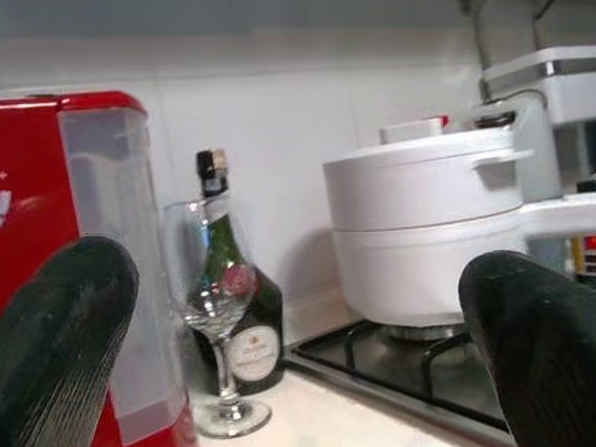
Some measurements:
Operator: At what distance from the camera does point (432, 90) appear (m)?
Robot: 0.875
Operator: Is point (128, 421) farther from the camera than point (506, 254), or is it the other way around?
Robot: point (128, 421)
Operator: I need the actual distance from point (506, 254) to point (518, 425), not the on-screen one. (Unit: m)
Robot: 0.030
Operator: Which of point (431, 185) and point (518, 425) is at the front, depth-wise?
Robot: point (518, 425)
